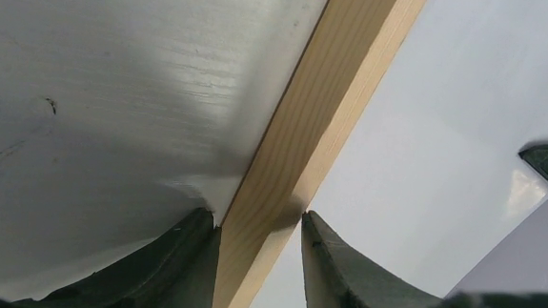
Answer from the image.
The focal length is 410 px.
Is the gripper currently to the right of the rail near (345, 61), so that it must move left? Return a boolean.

false

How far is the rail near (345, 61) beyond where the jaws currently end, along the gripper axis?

0.019 meters

